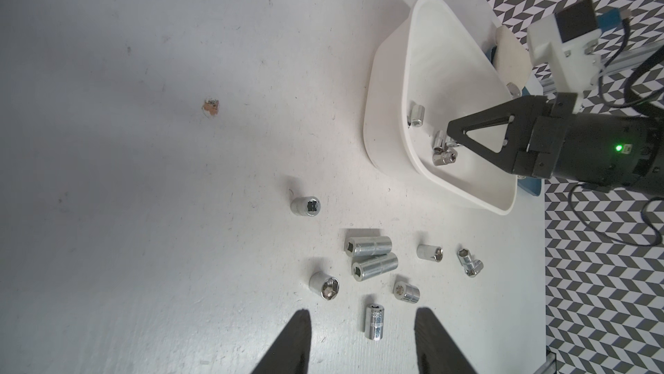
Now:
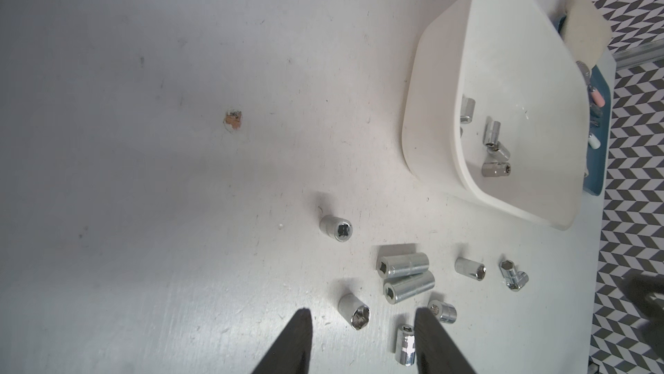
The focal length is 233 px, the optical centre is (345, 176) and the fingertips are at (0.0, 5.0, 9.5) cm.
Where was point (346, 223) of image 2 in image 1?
[314, 200]
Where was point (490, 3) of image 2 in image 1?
[427, 26]
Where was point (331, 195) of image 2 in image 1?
[301, 180]
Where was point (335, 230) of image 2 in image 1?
[305, 206]
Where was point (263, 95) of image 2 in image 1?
[238, 88]
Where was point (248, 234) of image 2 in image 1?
[223, 210]
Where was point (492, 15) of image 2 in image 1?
[431, 37]
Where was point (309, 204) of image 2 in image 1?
[280, 186]
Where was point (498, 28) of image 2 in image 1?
[437, 48]
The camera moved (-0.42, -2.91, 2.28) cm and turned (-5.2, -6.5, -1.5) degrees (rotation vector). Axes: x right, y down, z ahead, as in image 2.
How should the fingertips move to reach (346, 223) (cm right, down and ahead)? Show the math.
In image 1: (314, 200)
Lens distortion: small
With the camera's turn undone = (314, 200) rotated by (5.2, 6.5, 1.5) degrees = (340, 178)
Parallax in y = 178 - 223 = -45 px
Pixels from centre = 178 - 176 = 2 px
Depth = (focal length × move down - pixels from centre × move ahead) / parallax = (233 × (-2.91) - 2 × 2.28) / (-45) = (-678.03 - 4.56) / (-45) = -682.59 / (-45) = 15.2 cm
Right of the camera ≈ 0.0 cm
Down from the camera ≈ 2.8 cm
From the fingertips = (right, down, depth) - fingertips = (0.0, 2.8, 15.2) - (0.0, 5.0, 9.5) = (0.0, -2.2, 5.7) cm
Between the fingers? no
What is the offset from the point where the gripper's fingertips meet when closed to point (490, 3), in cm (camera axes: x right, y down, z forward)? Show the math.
In image 1: (427, 26)
Lens distortion: small
With the camera's turn undone = (427, 26) rotated by (5.2, 6.5, 1.5) degrees = (470, -12)
Parallax in x = 470 - 490 = -20 px
Pixels from centre = 470 - 345 = 125 px
Depth = (focal length × move right - pixels from centre × move ahead) / parallax = (233 × (-0.42) - 125 × 2.28) / (-20) = (-97.86 - 285) / (-20) = -382.86 / (-20) = 19.1 cm
Right of the camera ≈ 11.8 cm
Down from the camera ≈ -13.4 cm
From the fingertips = (right, down, depth) - fingertips = (11.8, -13.4, 19.1) - (0.0, 5.0, 9.5) = (11.8, -18.4, 9.6) cm
Between the fingers? no
